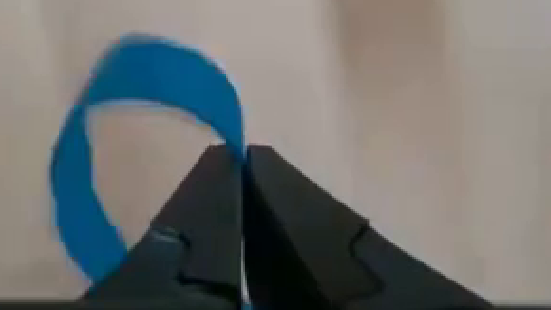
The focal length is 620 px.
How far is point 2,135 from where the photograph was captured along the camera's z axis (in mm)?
177

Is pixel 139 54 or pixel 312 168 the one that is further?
pixel 312 168

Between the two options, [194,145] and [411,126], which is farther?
[411,126]

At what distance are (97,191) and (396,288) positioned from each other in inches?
5.52

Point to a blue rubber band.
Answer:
(124,128)

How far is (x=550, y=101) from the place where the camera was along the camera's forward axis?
9.71 inches

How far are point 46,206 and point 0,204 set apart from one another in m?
0.013

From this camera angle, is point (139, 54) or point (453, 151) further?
point (453, 151)

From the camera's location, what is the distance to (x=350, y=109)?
217 mm

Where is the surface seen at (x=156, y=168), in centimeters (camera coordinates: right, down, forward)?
(-3.8, 0.4, 19.5)

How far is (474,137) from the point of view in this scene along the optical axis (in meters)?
0.236

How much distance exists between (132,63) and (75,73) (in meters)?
0.018

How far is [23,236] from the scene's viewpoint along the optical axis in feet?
0.598

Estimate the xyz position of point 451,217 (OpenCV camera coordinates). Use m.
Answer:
(0.061, 0.021, 0.235)

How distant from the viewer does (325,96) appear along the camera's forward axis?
214mm

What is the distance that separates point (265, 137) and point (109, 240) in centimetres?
6.0

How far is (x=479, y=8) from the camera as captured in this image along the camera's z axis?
232mm

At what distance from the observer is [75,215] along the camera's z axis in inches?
7.38
